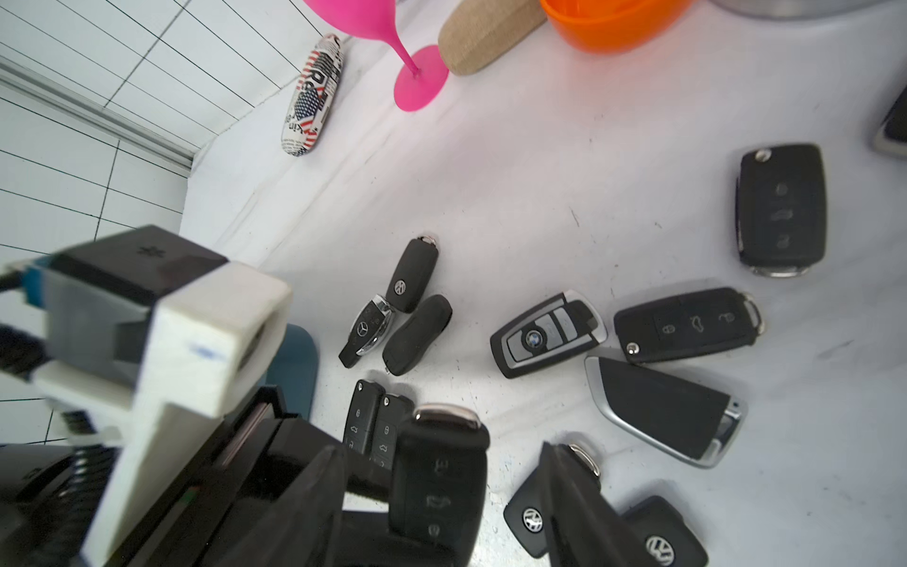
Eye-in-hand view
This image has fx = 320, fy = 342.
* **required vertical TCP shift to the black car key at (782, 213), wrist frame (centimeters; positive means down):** -4.3
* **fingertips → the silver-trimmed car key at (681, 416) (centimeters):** 15.6
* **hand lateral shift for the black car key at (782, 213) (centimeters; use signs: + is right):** +18.3
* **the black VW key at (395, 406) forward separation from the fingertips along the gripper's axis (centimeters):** 13.4
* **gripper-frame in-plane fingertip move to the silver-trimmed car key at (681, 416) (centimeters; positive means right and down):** [+13.2, +5.2]
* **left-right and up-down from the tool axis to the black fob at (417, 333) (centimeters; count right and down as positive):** [-2.2, +6.7]
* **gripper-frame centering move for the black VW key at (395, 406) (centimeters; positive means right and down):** [-4.0, +11.9]
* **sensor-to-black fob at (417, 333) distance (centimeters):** 26.9
